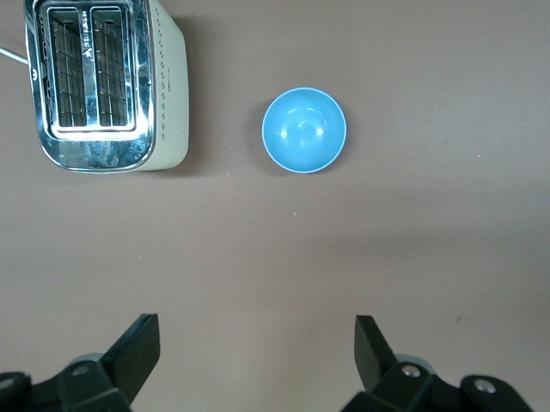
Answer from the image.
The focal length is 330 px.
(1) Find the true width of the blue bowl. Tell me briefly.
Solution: 13.7 cm or so.
